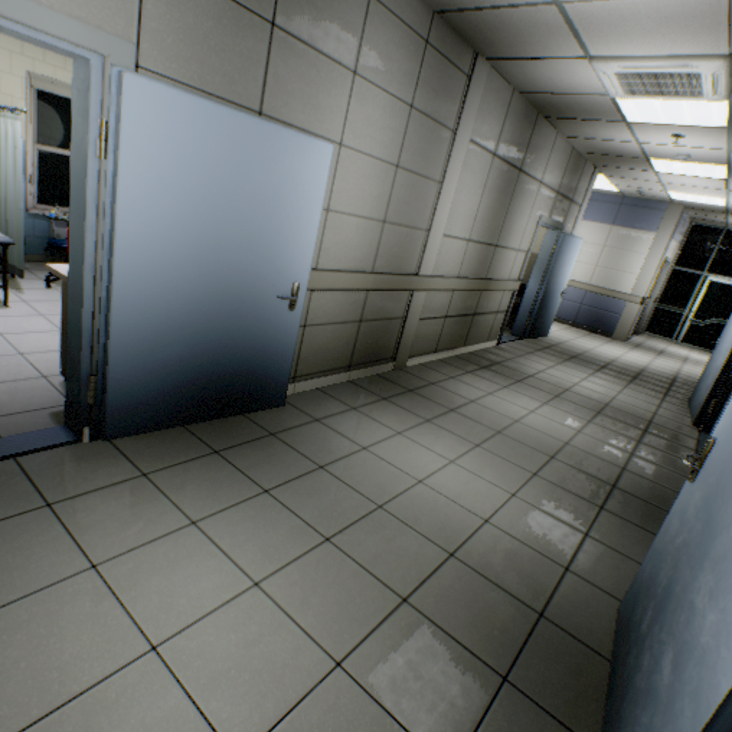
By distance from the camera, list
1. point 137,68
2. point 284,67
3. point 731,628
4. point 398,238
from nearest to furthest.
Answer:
point 731,628 → point 137,68 → point 284,67 → point 398,238

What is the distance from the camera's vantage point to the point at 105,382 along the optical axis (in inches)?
102

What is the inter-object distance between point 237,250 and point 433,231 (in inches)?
108

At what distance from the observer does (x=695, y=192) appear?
9210 millimetres

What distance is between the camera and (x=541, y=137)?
6467mm

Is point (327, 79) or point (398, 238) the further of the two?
point (398, 238)

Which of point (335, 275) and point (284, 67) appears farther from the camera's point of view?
point (335, 275)

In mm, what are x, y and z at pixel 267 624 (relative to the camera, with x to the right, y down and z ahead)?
(-417, 1076, 1891)

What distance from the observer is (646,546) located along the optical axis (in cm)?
322

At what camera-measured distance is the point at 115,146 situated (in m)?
2.23

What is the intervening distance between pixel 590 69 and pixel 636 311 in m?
8.66

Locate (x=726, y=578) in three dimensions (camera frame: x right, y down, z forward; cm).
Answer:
(96, 57, 132)

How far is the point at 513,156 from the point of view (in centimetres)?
602

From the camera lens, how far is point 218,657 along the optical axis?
1.70 metres

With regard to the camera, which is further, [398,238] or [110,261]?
[398,238]

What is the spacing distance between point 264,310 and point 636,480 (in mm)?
3493

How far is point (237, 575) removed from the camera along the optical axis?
6.83 ft

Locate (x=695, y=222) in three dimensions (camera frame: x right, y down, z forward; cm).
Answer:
(908, -399, 1359)

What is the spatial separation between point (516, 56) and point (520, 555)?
4.34 metres

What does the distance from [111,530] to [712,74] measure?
209 inches

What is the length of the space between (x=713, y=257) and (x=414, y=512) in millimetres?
14538

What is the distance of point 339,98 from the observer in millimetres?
3361

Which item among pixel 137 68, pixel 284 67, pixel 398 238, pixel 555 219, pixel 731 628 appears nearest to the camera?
pixel 731 628
